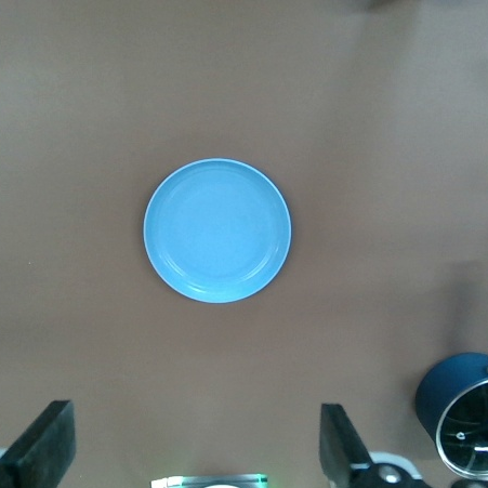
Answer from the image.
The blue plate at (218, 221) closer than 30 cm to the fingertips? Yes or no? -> No.
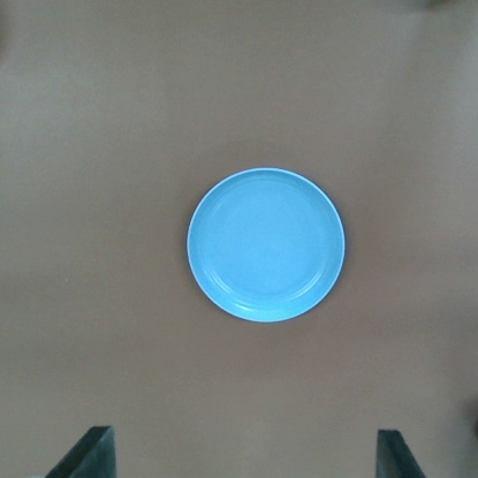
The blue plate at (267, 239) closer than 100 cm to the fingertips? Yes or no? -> Yes.
